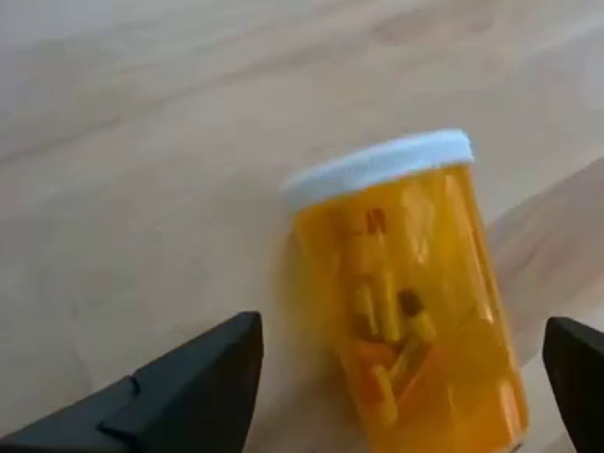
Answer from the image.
Would you say the translucent orange bottle near <384, 203> is less than 60 mm from the gripper's fingertips? Yes or no?
=> Yes
